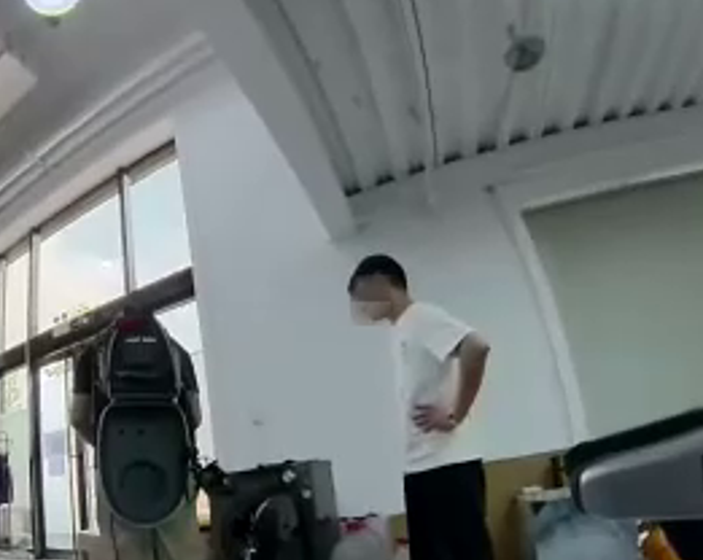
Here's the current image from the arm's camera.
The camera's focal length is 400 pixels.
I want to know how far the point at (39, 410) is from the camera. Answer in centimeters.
It's 357 centimeters away.
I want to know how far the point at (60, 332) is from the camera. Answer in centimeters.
Close to 381 centimeters.
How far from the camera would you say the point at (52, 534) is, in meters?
It's 2.96 meters away.
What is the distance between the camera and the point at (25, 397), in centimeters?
About 365 centimeters.
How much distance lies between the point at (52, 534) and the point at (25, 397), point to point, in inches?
70 inches
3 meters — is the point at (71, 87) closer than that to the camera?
no
